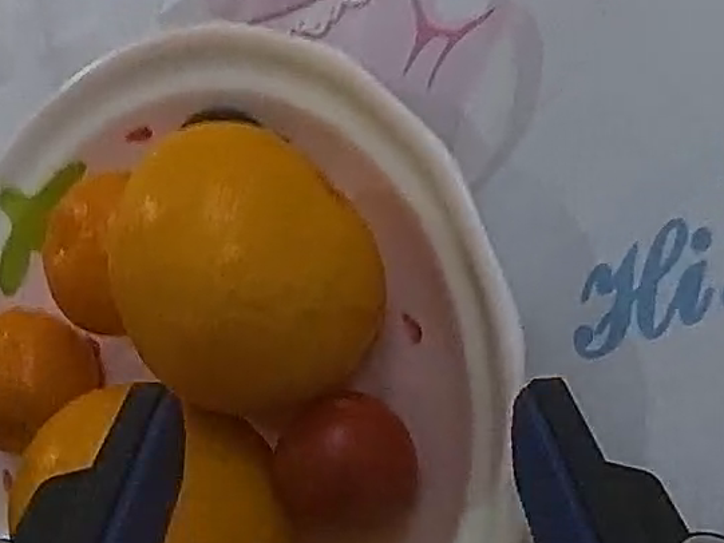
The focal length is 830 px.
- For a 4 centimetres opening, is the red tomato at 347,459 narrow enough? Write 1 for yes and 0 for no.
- 1
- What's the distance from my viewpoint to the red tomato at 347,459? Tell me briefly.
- Seen from the camera, the red tomato at 347,459 lies at a depth of 15.8 centimetres.
